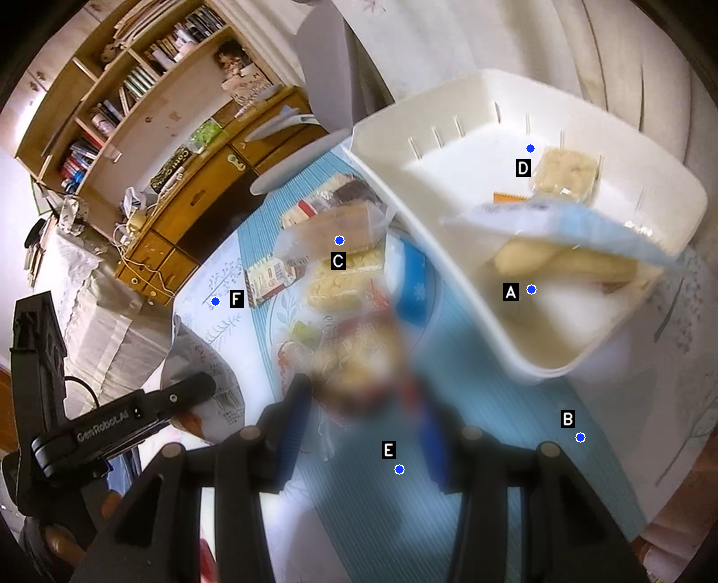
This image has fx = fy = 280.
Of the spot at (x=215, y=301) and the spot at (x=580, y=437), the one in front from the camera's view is the spot at (x=580, y=437).
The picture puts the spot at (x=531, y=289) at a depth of 191 mm.
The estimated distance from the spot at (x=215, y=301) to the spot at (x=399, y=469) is 367 mm.
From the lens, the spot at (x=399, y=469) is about 183 mm away.
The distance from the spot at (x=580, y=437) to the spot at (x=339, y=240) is 252 mm.
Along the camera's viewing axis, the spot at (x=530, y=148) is 251 mm out.
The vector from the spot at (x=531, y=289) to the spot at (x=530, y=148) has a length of 207 mm.
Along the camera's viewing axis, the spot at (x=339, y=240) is 233 mm out.
